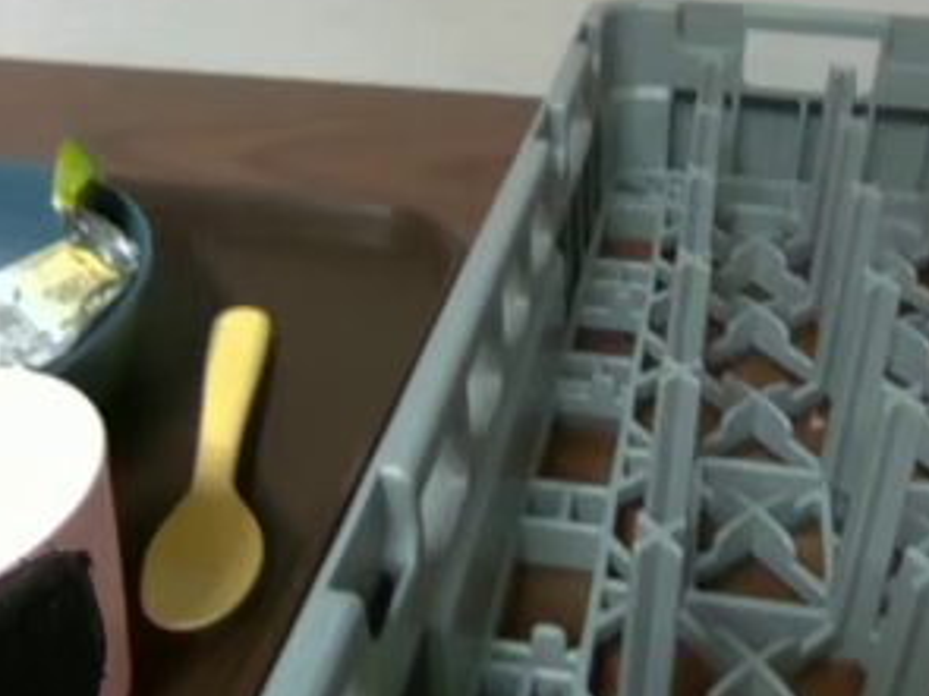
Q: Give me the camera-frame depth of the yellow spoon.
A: 29.6 centimetres
